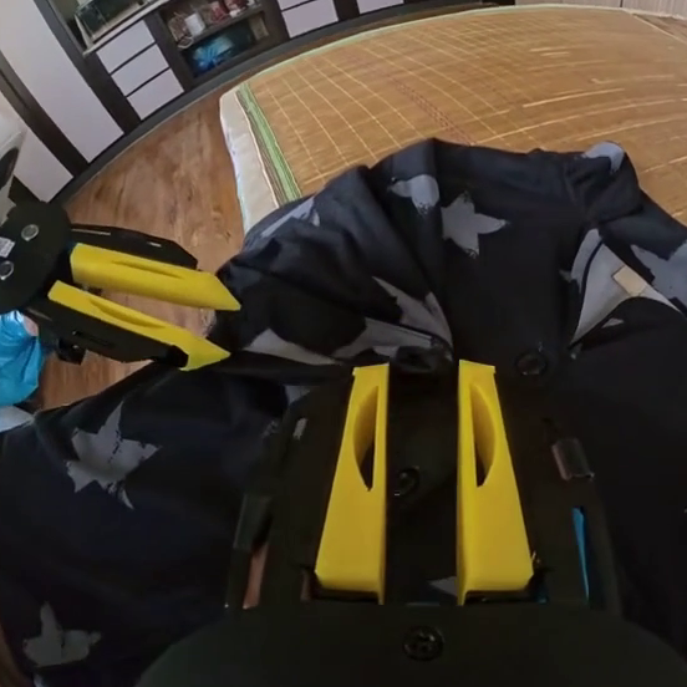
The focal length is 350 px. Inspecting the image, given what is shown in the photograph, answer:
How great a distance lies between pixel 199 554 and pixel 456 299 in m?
0.25

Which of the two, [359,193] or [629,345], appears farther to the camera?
[359,193]

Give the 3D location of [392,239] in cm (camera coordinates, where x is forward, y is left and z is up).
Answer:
(24.7, -3.4, 7.6)

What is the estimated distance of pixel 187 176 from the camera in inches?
66.53

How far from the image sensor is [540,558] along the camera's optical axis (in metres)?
0.05

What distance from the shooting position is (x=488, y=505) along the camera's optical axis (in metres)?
0.06

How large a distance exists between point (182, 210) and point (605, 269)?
5.683ft

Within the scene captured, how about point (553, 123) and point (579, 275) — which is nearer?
point (579, 275)

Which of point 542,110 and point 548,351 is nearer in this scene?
point 548,351

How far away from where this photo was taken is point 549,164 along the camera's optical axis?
254mm

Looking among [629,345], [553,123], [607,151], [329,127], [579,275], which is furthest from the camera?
[329,127]

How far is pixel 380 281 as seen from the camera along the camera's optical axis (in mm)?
239

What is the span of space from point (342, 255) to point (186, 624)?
293 millimetres

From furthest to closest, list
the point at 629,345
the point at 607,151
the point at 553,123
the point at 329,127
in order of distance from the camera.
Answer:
the point at 329,127
the point at 553,123
the point at 607,151
the point at 629,345

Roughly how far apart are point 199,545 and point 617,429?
281 mm

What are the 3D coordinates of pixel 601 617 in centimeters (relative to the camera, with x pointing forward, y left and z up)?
(3.4, -3.9, -4.4)

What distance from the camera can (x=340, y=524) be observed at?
6.6 centimetres

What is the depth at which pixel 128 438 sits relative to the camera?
24.3cm

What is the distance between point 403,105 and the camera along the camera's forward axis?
39.5cm

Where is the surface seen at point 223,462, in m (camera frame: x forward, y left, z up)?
(0.231, 0.086, -0.080)

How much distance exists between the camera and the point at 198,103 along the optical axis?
7.301 feet

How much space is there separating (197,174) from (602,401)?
1.97 m

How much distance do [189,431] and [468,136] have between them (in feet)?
1.29
